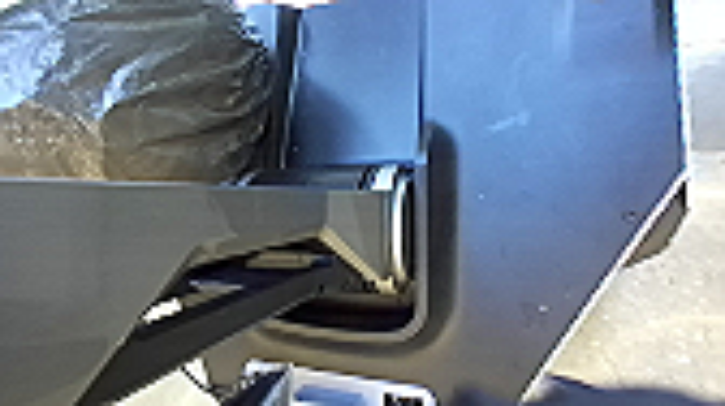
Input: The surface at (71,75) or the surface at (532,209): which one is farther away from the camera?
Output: the surface at (532,209)
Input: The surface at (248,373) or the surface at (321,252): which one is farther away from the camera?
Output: the surface at (248,373)
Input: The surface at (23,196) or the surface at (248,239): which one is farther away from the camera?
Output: the surface at (248,239)
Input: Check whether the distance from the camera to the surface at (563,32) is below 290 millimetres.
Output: nope
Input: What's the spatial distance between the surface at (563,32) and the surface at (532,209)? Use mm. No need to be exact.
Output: 176 millimetres
